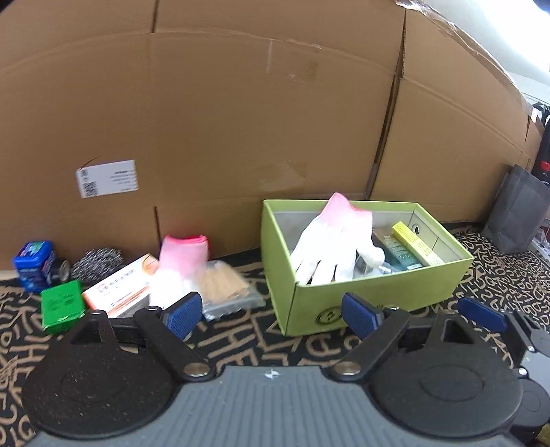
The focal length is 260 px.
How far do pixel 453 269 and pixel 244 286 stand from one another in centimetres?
28.0

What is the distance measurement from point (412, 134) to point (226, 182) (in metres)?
0.320

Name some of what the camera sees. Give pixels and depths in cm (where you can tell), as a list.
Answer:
- blue tub (34, 265)
- steel scourer (96, 263): 28.3 cm
- small green box (62, 304): 22.2 cm
- white-and-orange carton (117, 289): 26.5 cm
- open green box (371, 296)
- clear packet (227, 289)

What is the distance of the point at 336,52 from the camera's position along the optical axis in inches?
10.38

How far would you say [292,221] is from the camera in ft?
1.227

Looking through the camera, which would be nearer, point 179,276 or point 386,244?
point 179,276

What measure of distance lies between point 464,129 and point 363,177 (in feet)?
0.946

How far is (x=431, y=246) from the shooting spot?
0.375m

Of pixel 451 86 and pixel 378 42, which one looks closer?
pixel 378 42

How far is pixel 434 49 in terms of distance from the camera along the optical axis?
0.925 feet

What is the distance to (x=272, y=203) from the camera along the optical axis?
35.0cm

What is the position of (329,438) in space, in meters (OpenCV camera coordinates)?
(0.012, 0.041, 0.038)

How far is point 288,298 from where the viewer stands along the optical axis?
0.246m

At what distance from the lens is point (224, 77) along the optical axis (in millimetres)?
247

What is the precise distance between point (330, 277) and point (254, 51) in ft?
0.889

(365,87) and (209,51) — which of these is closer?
(209,51)

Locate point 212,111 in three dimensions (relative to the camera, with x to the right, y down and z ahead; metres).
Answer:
(-0.068, -0.139, 0.266)

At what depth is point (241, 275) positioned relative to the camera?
0.352 meters
